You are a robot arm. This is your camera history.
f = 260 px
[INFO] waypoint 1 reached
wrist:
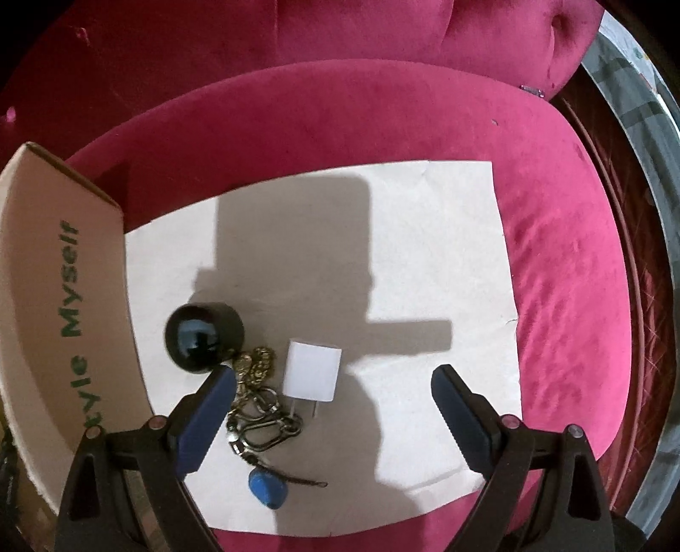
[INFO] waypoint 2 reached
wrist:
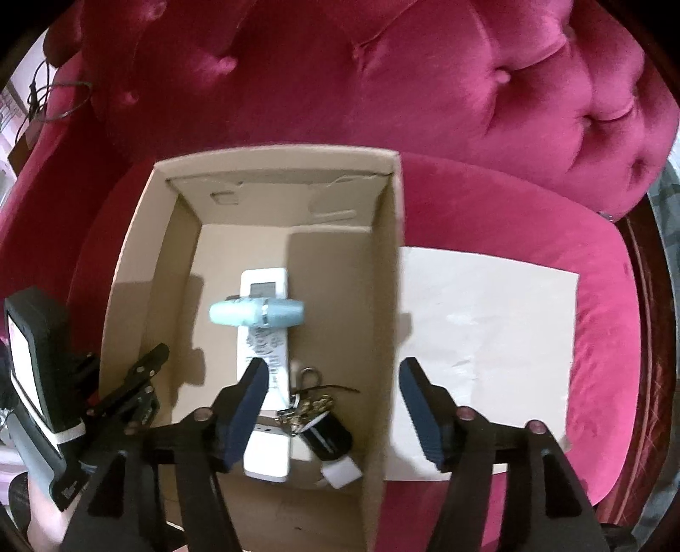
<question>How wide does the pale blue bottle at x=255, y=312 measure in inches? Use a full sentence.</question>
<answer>From the image, the width of the pale blue bottle at x=255, y=312 is estimated at 1.0 in.</answer>
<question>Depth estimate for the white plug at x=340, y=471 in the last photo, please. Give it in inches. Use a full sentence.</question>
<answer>From where the picture was taken, the white plug at x=340, y=471 in the last photo is about 7.5 in away.</answer>
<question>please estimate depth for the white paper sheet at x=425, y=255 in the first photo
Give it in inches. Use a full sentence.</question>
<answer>The depth of the white paper sheet at x=425, y=255 in the first photo is 6.2 in.</answer>
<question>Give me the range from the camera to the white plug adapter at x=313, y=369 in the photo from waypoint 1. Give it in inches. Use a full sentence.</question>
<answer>The white plug adapter at x=313, y=369 in the photo from waypoint 1 has a depth from the camera of 5.0 in.</answer>
